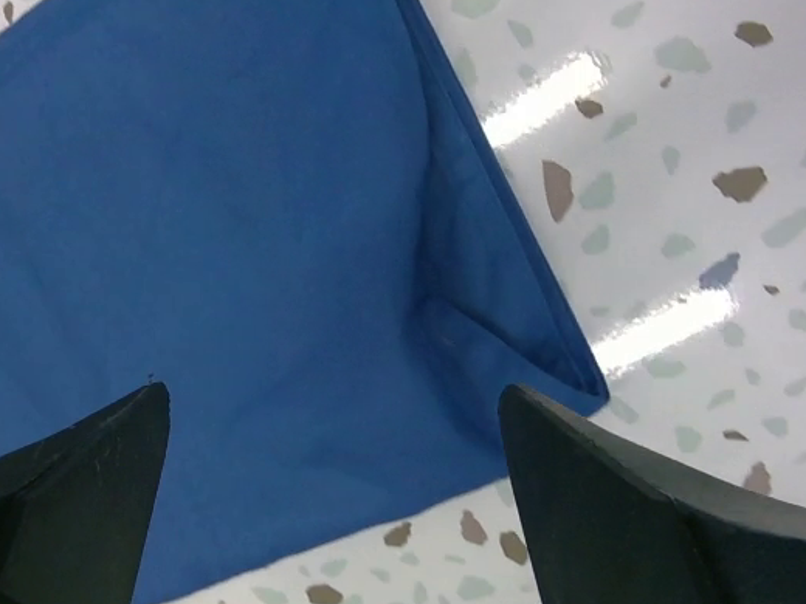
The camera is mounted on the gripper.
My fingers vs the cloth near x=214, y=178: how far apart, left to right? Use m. About 0.061 m to the left.
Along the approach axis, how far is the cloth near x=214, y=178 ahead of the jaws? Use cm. 17.1 cm along the approach axis.
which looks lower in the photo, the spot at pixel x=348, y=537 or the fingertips In the photo, the spot at pixel x=348, y=537 appears lower than the fingertips.
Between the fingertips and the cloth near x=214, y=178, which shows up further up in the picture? The cloth near x=214, y=178 is further up in the picture.
